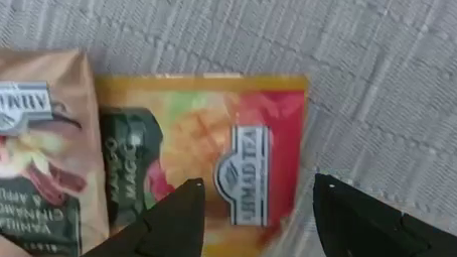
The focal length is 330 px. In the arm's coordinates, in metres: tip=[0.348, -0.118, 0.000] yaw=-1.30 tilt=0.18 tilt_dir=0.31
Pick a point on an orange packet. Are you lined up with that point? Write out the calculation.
Orange packet: pixel (223, 160)
Where the gripper would land: (255, 181)
Error right in the picture ≈ -0.010 m
Error up in the picture ≈ 0.007 m
Picture right, in the arm's axes = (cos(yaw), sin(yaw)) = (cos(-1.30), sin(-1.30)) = (0.267, -0.964)
Picture up, in the arm's axes = (-sin(yaw), cos(yaw)) = (0.964, 0.267)
Move = error right * picture right + error up * picture up = -0.010 * (0.267, -0.964) + 0.007 * (0.964, 0.267) = (0.004, 0.012) m
Target = tip + move = (0.348, -0.118) + (0.004, 0.012) = (0.352, -0.106) m
Distance to move = sqrt(0.004^2 + 0.012^2) = 0.013 m
Lined up (within 0.02 m)? 0.013 < 0.02, so yes
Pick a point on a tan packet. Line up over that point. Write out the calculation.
Tan packet: pixel (12, 153)
Where the gripper would land: (255, 181)
Error right in the picture ≈ -0.083 m
Error up in the picture ≈ 0.010 m
Picture right, in the arm's axes = (cos(yaw), sin(yaw)) = (cos(-1.30), sin(-1.30)) = (0.267, -0.964)
Picture up, in the arm's axes = (-sin(yaw), cos(yaw)) = (0.964, 0.267)
Move = error right * picture right + error up * picture up = -0.083 * (0.267, -0.964) + 0.010 * (0.964, 0.267) = (-0.013, 0.083) m
Target = tip + move = (0.348, -0.118) + (-0.013, 0.083) = (0.335, -0.035) m
Distance to move = sqrt((-0.013)^2 + 0.083^2) = 0.084 m
Already lined up (within 0.02 m)? 0.084 >= 0.02, so no
